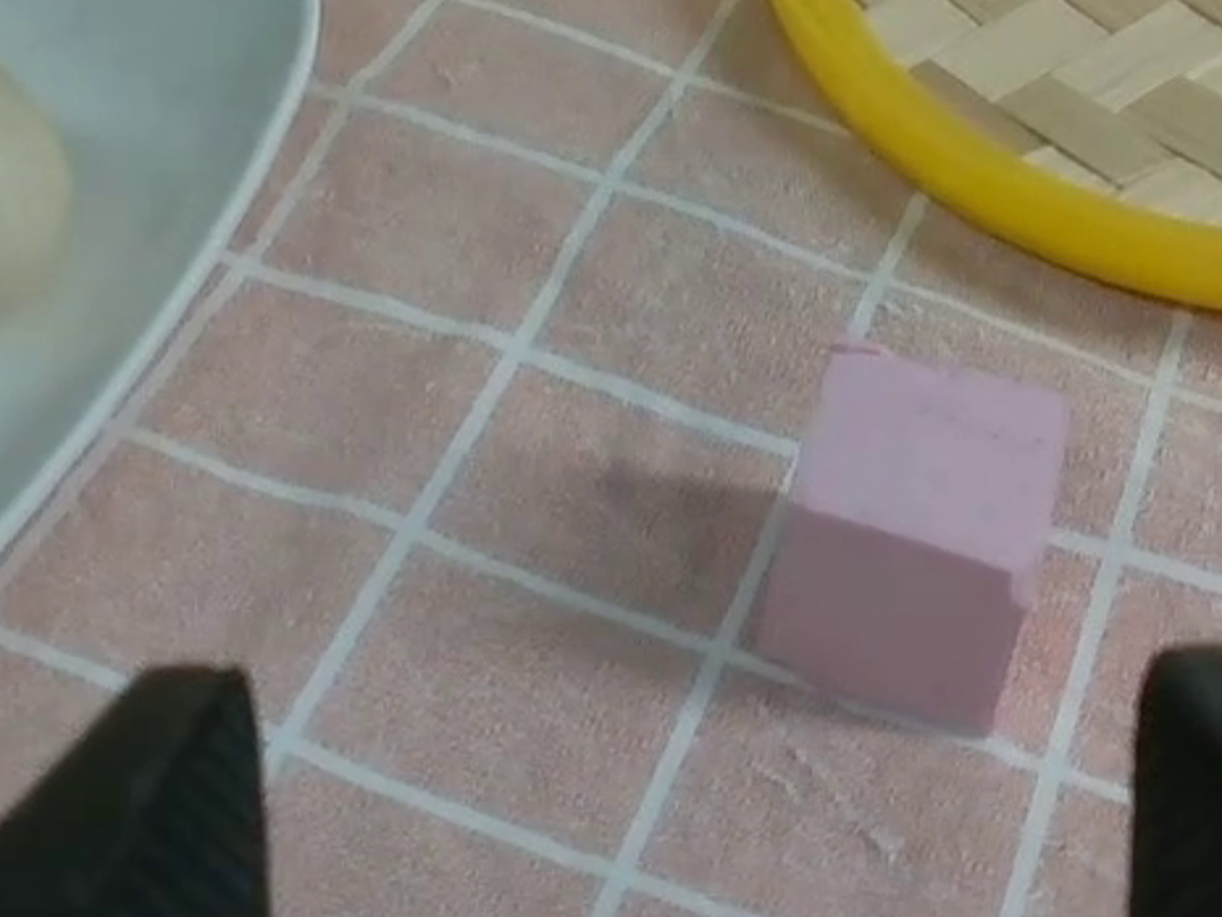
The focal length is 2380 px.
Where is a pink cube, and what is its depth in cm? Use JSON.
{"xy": [926, 471], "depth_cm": 31.8}
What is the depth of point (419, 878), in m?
0.305
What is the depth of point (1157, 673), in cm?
11.5
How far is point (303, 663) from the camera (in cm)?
32.9
